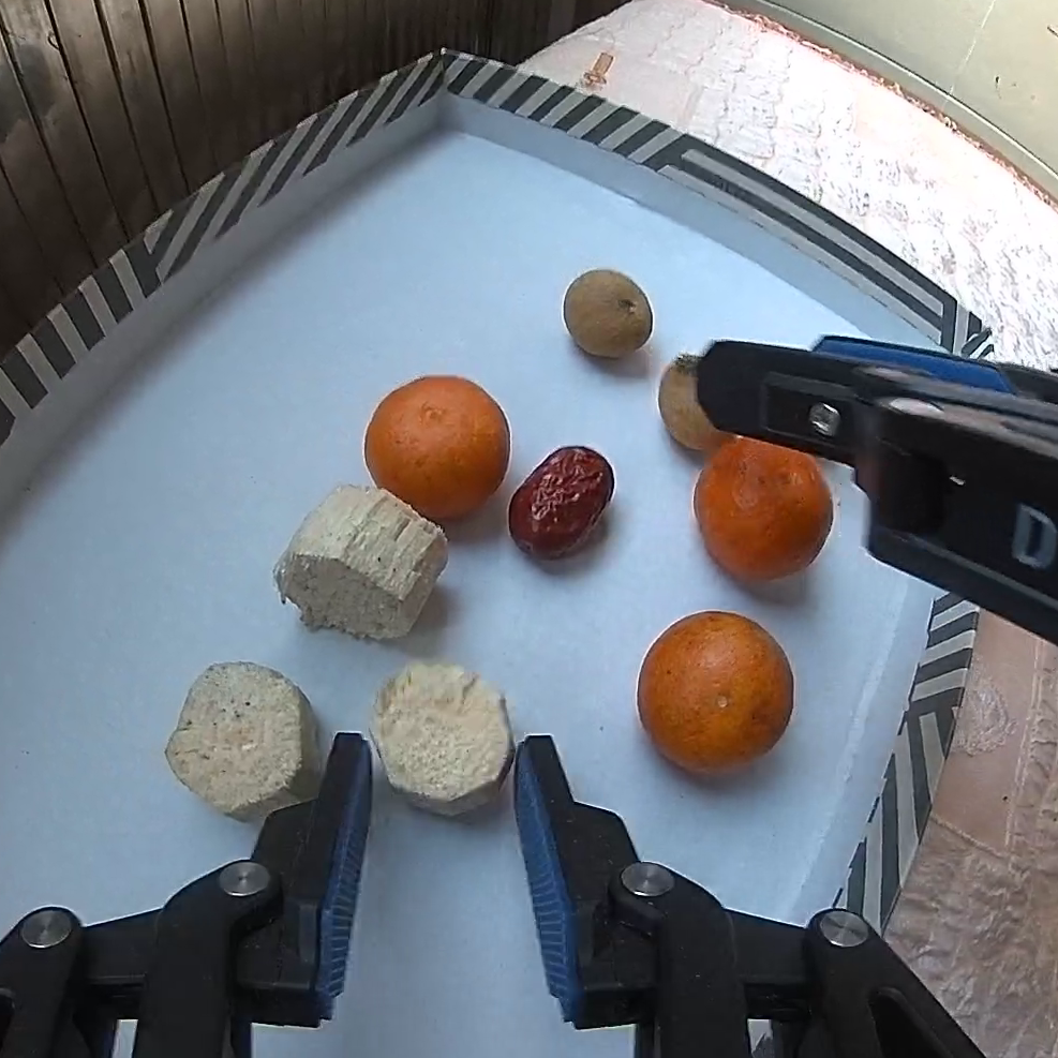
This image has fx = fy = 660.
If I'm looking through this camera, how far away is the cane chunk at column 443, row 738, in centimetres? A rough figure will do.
Roughly 11 centimetres.
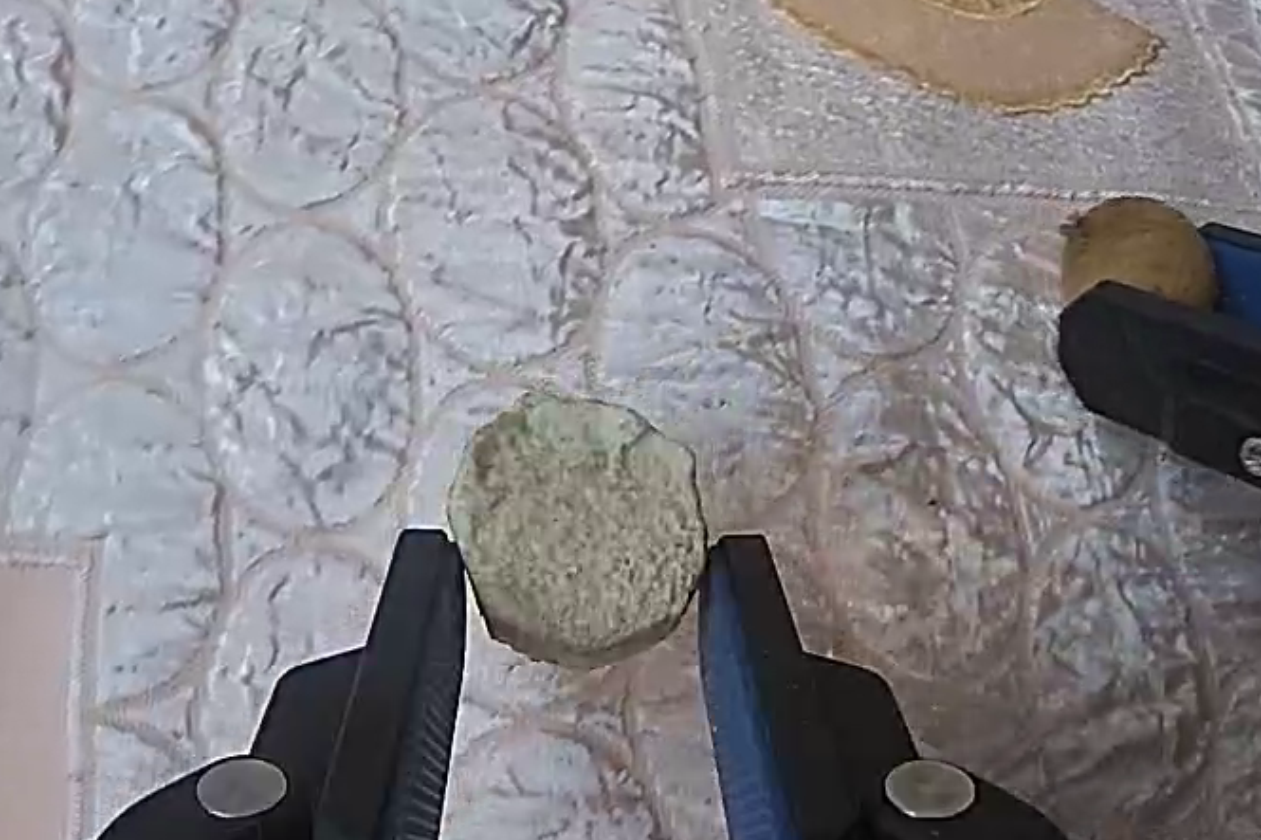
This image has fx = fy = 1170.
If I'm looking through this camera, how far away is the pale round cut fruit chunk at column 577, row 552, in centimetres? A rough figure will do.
Roughly 11 centimetres.
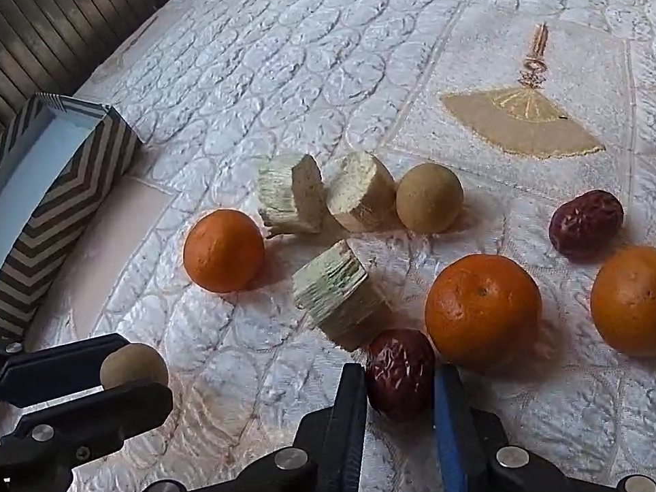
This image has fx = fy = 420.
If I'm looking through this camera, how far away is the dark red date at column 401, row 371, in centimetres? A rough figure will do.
Roughly 11 centimetres.
